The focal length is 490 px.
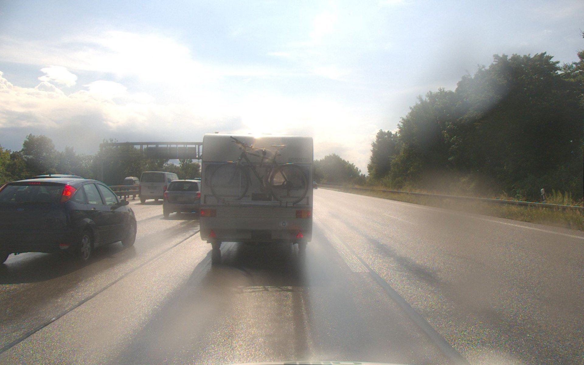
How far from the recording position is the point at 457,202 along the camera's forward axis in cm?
2960

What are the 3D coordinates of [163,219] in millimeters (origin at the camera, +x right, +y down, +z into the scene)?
(-5173, 1463, 19077)

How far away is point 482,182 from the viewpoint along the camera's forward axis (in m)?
33.9

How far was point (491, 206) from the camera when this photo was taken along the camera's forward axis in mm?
24760

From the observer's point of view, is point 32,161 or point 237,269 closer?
point 237,269

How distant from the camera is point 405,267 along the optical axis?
8793 millimetres

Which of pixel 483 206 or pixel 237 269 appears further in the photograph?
pixel 483 206

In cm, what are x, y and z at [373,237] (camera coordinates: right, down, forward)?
(219, 158, 1409)

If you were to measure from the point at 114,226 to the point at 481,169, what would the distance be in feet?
102

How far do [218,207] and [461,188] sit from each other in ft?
98.6

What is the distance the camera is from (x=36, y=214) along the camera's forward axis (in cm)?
764

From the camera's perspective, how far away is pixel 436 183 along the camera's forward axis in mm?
43977

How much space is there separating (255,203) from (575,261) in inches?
248

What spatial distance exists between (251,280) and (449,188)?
3501cm

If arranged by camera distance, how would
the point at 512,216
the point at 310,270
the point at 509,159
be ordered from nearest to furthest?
the point at 310,270, the point at 512,216, the point at 509,159

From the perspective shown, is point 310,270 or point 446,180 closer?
point 310,270

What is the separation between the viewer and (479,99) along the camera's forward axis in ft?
94.7

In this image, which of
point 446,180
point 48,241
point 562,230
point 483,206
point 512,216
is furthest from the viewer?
point 446,180

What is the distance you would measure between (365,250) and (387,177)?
56.0m

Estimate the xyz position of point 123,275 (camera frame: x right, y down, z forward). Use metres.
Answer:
(-2.80, 1.48, 7.94)

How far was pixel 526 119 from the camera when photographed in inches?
1069

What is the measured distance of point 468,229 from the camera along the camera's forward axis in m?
16.5

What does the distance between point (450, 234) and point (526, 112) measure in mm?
15481
